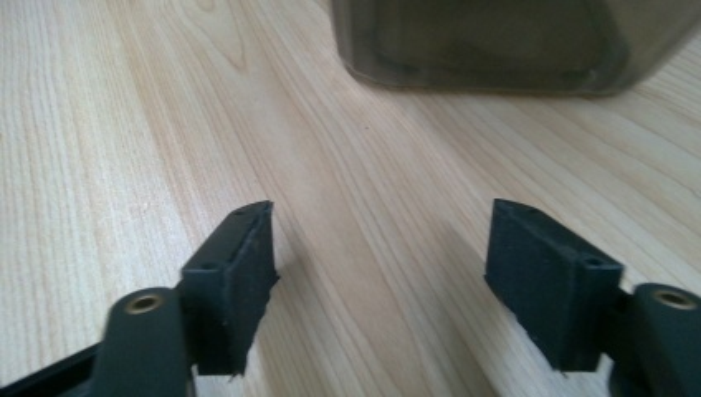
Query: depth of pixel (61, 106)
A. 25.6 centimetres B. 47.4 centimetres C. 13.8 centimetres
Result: C. 13.8 centimetres
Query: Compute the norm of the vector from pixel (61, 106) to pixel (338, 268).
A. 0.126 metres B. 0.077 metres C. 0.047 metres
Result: A. 0.126 metres
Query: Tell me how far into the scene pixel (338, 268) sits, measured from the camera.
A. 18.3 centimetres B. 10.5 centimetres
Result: B. 10.5 centimetres
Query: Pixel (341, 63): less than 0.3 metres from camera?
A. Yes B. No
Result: A. Yes
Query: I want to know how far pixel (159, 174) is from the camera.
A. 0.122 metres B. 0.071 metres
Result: A. 0.122 metres
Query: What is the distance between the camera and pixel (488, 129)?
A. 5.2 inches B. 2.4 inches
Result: A. 5.2 inches
